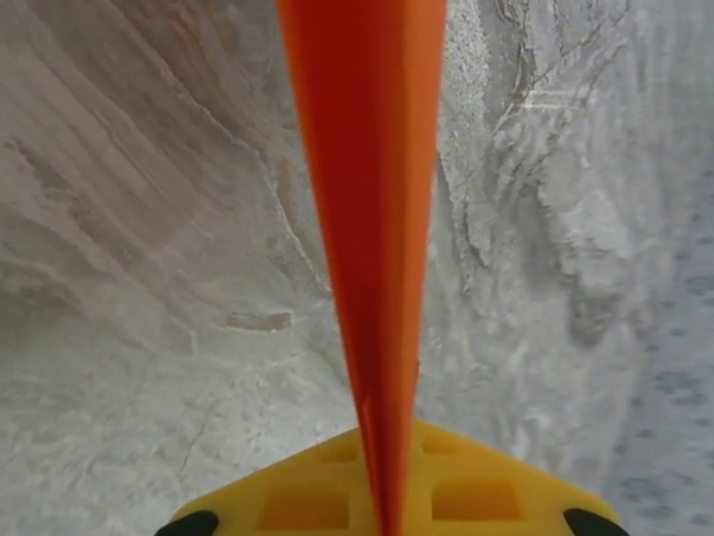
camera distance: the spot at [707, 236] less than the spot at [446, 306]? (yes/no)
no
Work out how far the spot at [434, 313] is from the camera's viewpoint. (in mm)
240mm
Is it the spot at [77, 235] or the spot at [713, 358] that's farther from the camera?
the spot at [713, 358]
